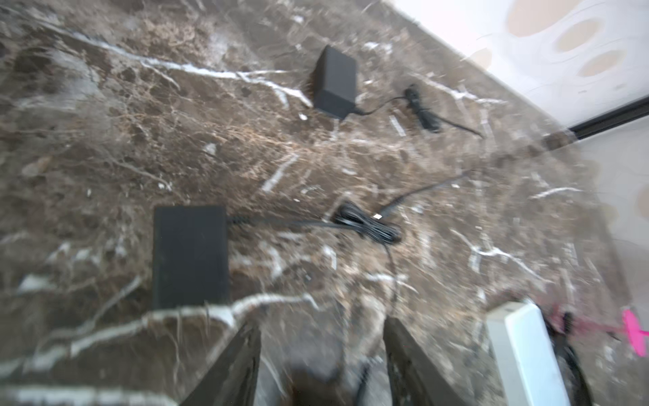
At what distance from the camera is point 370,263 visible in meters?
0.20

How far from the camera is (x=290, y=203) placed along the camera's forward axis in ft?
0.58

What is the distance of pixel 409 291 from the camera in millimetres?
209

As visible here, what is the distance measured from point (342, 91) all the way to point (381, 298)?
0.552ft

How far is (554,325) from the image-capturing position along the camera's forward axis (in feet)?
1.01

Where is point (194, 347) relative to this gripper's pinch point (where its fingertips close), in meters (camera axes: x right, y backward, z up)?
(-0.071, -0.034, -0.026)

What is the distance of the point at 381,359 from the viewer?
179mm

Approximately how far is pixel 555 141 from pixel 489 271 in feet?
1.42

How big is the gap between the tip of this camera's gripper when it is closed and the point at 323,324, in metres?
0.08

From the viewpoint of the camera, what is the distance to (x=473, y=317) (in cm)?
23.9

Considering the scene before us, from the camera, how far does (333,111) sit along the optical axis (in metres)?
0.21

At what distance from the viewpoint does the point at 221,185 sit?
0.514 ft

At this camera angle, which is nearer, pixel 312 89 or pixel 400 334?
pixel 400 334

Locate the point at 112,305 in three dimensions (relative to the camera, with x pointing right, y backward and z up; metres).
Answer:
(-0.108, -0.117, -0.050)

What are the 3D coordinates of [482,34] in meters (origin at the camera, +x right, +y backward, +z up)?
(0.289, -0.405, 0.280)

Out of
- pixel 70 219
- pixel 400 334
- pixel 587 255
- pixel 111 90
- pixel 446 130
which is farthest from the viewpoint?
pixel 587 255

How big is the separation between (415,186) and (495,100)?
11.82 inches

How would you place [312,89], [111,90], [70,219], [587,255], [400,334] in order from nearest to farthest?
[400,334]
[70,219]
[111,90]
[312,89]
[587,255]

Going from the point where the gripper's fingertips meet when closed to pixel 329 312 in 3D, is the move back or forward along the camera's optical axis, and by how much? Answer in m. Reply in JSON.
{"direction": "forward", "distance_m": 0.075}

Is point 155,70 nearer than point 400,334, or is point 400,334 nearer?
point 400,334

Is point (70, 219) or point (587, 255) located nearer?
point (70, 219)

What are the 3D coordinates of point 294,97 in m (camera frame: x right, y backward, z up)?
(-0.024, -0.204, 0.087)

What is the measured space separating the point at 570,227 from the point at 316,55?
1.740ft

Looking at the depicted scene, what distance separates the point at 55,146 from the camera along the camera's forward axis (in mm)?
122

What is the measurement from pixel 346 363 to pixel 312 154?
0.15 m

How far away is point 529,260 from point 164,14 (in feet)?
1.59

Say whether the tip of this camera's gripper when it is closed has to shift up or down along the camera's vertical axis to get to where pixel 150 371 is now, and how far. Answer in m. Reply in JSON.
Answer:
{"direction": "down", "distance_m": 0.031}
